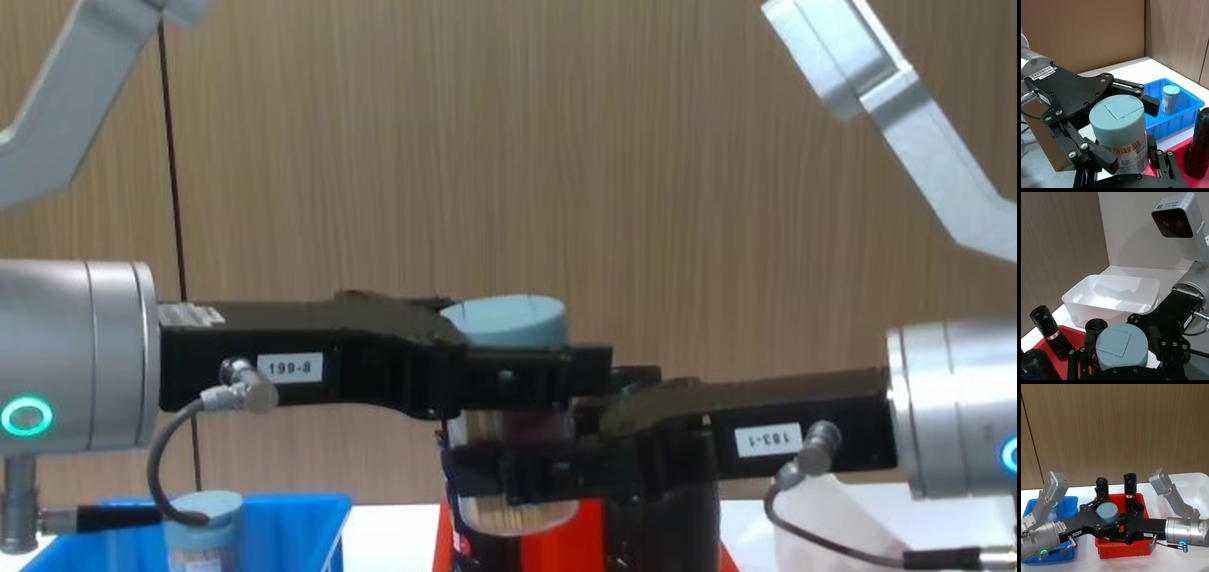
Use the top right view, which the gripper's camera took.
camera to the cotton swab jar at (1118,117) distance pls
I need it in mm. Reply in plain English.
The range from the camera to the cotton swab jar at (1118,117) is 124 mm.
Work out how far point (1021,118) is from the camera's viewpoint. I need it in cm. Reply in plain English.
The range from the camera to point (1021,118) is 157.3 cm.
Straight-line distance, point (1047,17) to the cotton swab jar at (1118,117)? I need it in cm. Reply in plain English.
The 3D distance between point (1047,17) and the cotton swab jar at (1118,117) comes to 64.6 cm.
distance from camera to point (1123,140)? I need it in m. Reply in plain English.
Point (1123,140) is at a depth of 0.122 m.
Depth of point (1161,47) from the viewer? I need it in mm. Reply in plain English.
Along the camera's viewing axis, point (1161,47) is 753 mm out.
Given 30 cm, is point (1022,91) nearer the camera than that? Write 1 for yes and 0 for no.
1
